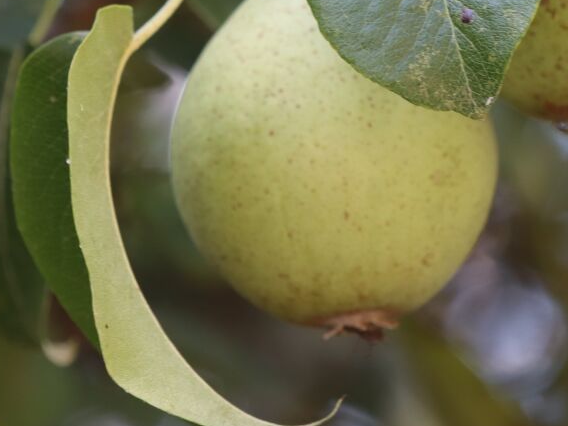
Operator: Camera distance of the narrow elongated leaf at 111,262?
Robot: 44.5 cm or so.
